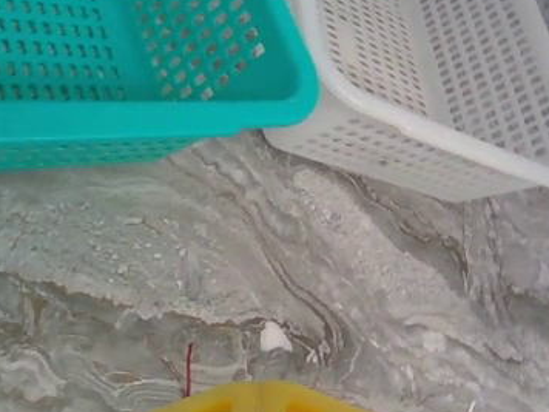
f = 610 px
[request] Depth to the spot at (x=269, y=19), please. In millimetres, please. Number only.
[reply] 309
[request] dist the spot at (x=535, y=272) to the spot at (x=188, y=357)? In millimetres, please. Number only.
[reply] 347
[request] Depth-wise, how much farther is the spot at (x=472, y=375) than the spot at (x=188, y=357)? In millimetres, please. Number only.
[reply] 115
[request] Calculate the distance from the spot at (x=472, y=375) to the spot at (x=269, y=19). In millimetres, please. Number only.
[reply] 282
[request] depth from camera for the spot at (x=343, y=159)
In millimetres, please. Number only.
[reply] 415
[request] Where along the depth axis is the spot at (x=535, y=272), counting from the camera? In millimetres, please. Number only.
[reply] 532
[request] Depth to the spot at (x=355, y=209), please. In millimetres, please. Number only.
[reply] 438
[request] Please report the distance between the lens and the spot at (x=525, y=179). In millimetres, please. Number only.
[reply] 416
